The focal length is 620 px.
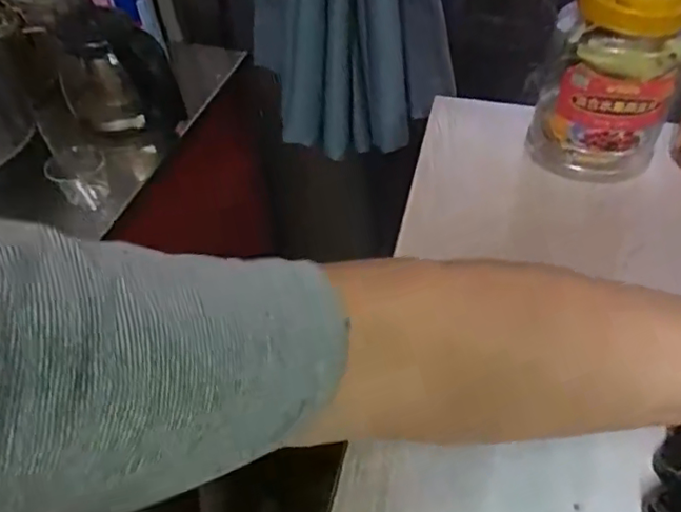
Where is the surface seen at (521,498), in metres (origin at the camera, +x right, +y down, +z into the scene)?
(0.109, 0.145, 0.357)

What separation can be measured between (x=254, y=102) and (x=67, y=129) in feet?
0.70

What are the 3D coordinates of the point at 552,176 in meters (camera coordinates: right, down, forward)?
(0.202, -0.076, 0.580)

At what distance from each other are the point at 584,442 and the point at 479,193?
292mm

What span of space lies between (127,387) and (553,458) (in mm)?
273

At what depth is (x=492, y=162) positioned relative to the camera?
60.9cm

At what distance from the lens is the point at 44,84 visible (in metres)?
0.67

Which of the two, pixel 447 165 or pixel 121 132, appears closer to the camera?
pixel 447 165

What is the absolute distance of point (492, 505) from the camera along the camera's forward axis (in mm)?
355

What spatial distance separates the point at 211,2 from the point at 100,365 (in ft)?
2.90

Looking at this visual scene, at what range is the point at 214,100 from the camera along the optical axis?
0.81m

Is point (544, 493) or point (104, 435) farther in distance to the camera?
point (544, 493)

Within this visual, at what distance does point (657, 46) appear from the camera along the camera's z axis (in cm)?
46.6

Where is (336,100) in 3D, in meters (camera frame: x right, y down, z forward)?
(-0.003, -0.188, 0.769)

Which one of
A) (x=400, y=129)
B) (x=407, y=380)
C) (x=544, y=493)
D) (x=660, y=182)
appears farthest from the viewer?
(x=400, y=129)

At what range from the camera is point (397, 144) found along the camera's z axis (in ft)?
2.51

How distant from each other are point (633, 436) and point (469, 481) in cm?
11.5

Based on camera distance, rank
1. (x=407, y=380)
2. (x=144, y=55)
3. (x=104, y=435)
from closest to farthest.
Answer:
(x=104, y=435)
(x=407, y=380)
(x=144, y=55)

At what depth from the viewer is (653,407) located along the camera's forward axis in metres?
0.25

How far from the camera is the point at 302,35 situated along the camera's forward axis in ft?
2.52

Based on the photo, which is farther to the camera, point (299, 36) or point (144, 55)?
point (299, 36)

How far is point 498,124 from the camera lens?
24.47 inches

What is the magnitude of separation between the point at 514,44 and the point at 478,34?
77 mm
